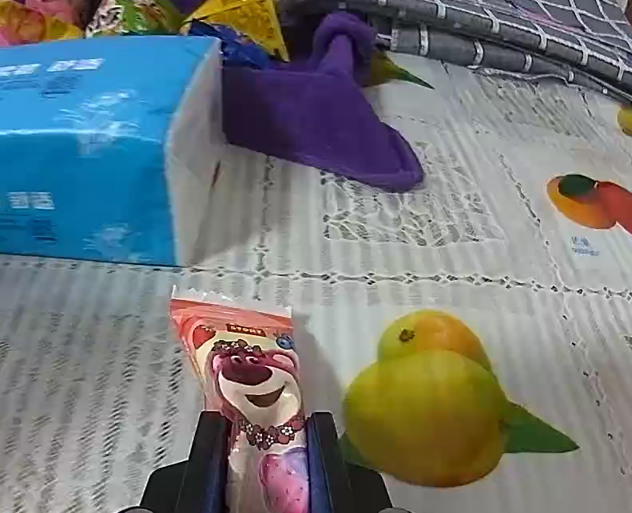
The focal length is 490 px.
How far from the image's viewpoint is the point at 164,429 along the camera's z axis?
0.13 meters

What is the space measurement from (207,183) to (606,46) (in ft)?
1.20

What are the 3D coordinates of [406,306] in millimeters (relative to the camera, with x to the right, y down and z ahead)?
(32, 17, 170)

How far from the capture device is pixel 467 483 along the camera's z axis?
0.409ft

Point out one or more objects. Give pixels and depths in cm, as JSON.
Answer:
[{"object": "long Lotso bear candy packet", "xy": [256, 372], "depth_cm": 11.9}]

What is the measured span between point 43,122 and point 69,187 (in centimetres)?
2.4

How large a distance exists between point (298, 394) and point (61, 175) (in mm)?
103

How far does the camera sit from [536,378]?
0.15m

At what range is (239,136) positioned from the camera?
0.23 metres

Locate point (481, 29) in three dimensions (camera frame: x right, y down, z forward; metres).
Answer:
(0.120, -0.163, 0.313)

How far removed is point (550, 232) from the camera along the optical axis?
21.0cm

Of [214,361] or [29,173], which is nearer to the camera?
[214,361]

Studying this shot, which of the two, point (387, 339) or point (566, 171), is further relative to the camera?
point (566, 171)

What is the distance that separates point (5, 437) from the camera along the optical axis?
0.12 meters

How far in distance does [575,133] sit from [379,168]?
171 mm

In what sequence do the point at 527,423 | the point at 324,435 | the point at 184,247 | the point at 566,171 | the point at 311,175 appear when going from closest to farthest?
the point at 324,435, the point at 527,423, the point at 184,247, the point at 311,175, the point at 566,171

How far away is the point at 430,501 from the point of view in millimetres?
120

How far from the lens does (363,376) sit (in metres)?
0.15
